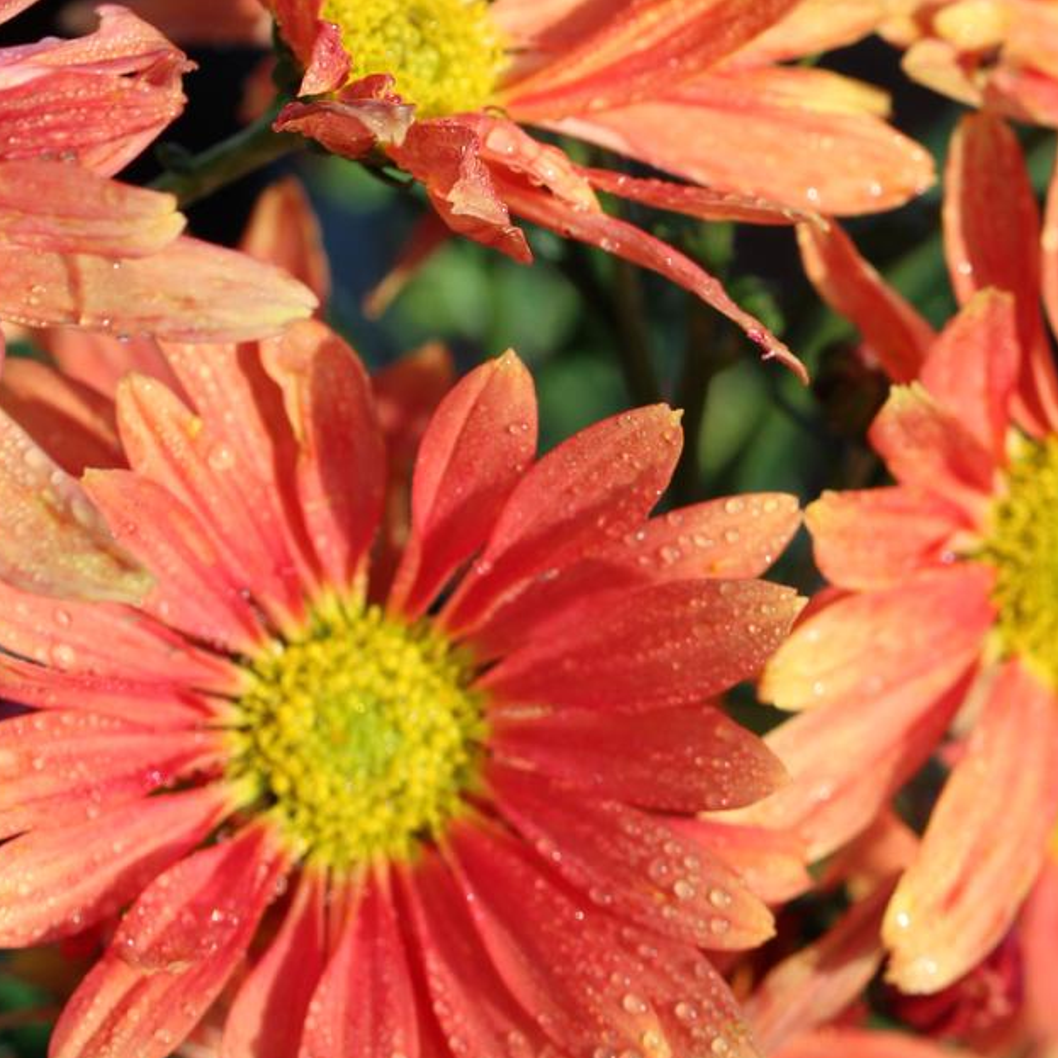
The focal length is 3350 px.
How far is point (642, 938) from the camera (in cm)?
18.6
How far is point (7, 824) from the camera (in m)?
0.179
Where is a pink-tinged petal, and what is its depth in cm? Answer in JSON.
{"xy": [770, 138], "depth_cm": 19.9}
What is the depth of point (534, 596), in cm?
19.6
